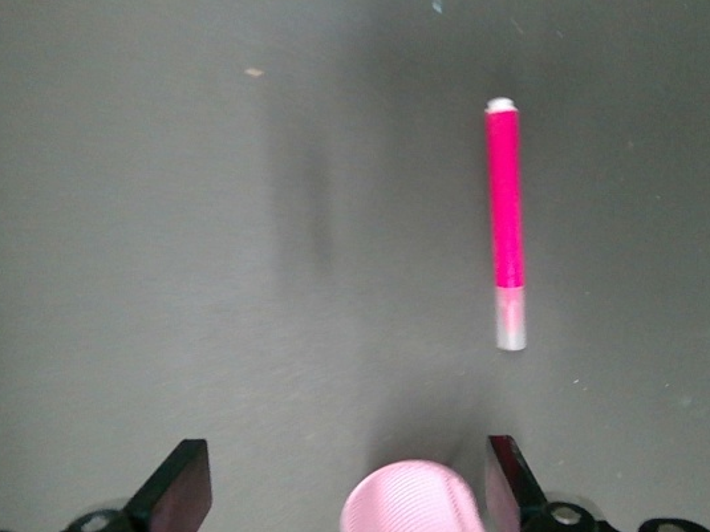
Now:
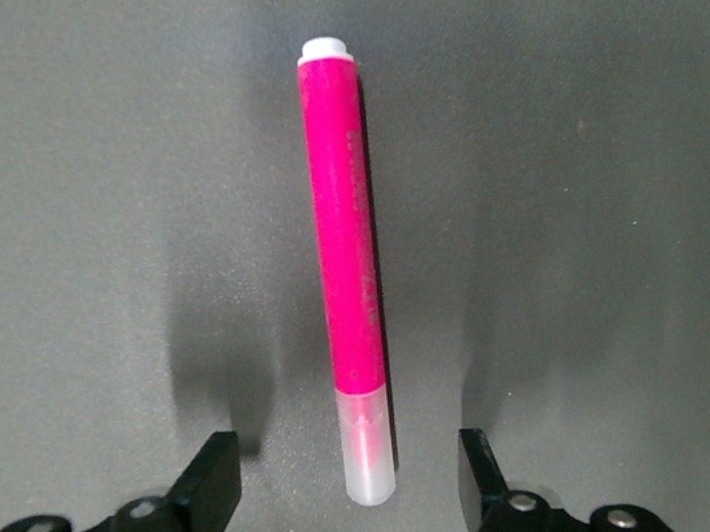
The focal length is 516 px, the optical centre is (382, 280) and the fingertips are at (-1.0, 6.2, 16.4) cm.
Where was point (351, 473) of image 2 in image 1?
[501, 333]
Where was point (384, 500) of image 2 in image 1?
[521, 348]
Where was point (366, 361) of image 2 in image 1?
[516, 269]
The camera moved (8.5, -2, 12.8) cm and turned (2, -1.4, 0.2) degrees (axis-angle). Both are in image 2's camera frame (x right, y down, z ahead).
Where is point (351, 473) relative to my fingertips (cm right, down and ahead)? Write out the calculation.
Match in image 1: (501, 333)
Lens distortion: small
Without the rotation = (501, 333) rotated by (-2, 1.4, -0.2) degrees = (515, 351)
Shift in x = 515 − 351 = 164 px
Pixels from centre = 515 − 382 = 133 px
Depth = (focal length × move right − pixels from centre × move ahead) / shift = (516 × 8.5 − 133 × 12.8) / 164 = (4386 − 1702.4) / 164 = 2683.6 / 164 = 16.4 cm
Right of the camera = (x − centre x) × depth / focal length = (351 − 382) × 16.4 / 516 = -1.0 cm
Down from the camera = (y − centre y) × depth / focal length = (473 − 280) × 16.4 / 516 = 6.1 cm
From the fingertips = (right, down, depth) − fingertips = (-1.0, 6.1, 16.4) − (-1.0, 6.2, 16.4) = (0.0, -0.1, 0.0) cm
Is that point where the fingertips would close? yes
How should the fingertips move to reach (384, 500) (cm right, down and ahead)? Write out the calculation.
Match in image 1: (521, 348)
Lens distortion: small
Without the rotation = (521, 348) rotated by (-2, 1.4, -0.2) degrees = (536, 366)
Shift in x = 536 − 384 = 152 px
Pixels from centre = 536 − 382 = 154 px
Depth = (focal length × move right − pixels from centre × move ahead) / shift = (516 × 8.5 − 154 × 12.8) / 152 = (4386 − 1971.2) / 152 = 2414.8 / 152 = 15.9 cm
Right of the camera = (x − centre x) × depth / focal length = (384 − 382) × 15.9 / 516 = 0.1 cm
Down from the camera = (y − centre y) × depth / focal length = (500 − 280) × 15.9 / 516 = 6.8 cm
From the fingertips = (right, down, depth) − fingertips = (0.1, 6.8, 15.9) − (-1.0, 6.2, 16.4) = (1.1, 0.6, -0.5) cm
Is that point where the fingertips would close? yes
